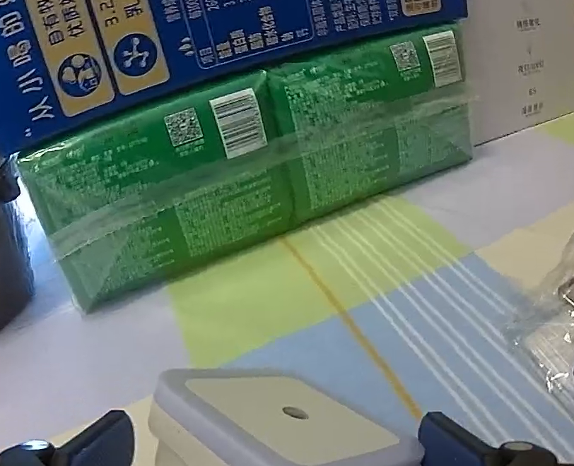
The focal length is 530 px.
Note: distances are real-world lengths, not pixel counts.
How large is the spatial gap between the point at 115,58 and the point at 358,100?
126mm

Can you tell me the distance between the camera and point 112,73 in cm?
23.1

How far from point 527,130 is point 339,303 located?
23.0 centimetres

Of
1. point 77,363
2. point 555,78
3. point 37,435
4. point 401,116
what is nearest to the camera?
point 37,435

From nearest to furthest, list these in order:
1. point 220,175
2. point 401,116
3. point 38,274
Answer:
point 220,175 < point 401,116 < point 38,274

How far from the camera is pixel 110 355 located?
236 mm

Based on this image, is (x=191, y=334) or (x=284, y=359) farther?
(x=191, y=334)

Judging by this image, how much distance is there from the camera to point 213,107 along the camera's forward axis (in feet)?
0.823

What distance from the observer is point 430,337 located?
0.205 metres

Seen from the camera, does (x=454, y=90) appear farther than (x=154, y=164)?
Yes

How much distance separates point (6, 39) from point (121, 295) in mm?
146

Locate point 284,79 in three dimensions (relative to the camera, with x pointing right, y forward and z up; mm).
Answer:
(-1, 260, 78)

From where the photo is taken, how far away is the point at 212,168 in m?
0.259

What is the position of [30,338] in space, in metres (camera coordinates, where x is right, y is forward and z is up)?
(-0.141, 0.262, -0.055)

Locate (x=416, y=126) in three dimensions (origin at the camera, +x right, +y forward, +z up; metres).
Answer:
(0.074, 0.296, 0.062)

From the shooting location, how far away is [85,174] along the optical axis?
0.237m

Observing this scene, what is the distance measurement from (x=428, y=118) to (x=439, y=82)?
0.023 m

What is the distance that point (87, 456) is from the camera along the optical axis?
10.5cm

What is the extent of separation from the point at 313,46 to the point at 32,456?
23.4 centimetres

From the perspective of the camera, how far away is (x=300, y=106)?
0.869 feet

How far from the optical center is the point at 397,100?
0.931ft

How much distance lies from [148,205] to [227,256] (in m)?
0.057

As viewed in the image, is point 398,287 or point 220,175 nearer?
point 398,287
